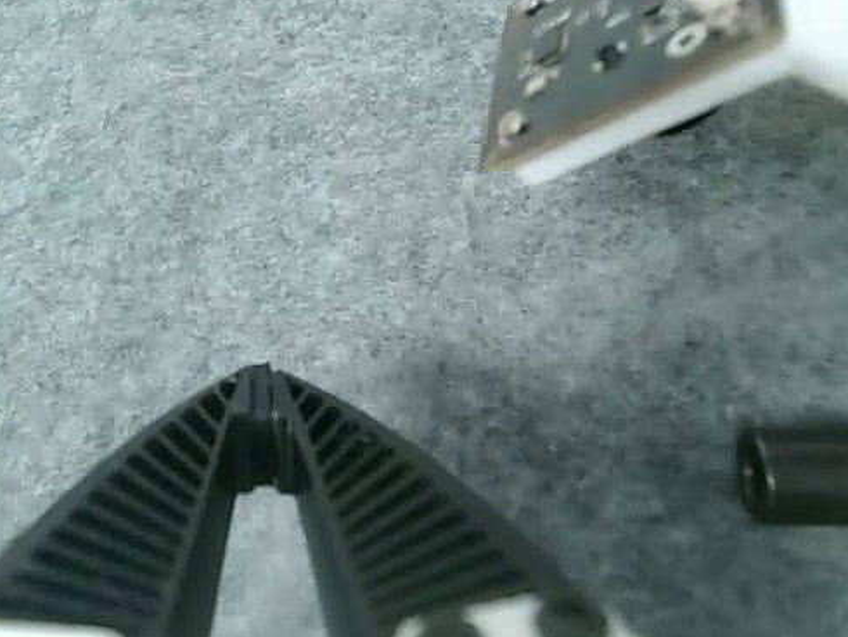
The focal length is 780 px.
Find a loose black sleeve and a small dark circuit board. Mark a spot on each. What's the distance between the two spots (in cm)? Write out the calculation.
Loose black sleeve: pixel (807, 475), depth ≈ 13.9 cm
Small dark circuit board: pixel (634, 12), depth ≈ 13.1 cm
Offset in the image plane ≈ 8.7 cm
Depth offset = 13.9 - 13.1 = 0.8 cm
Total distance = √(offset in the image plane² + depth offset²) = √(8.7² + 0.8²) = 8.7 cm
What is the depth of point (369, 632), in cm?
7.8
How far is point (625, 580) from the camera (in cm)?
15.3
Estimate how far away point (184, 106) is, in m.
0.236
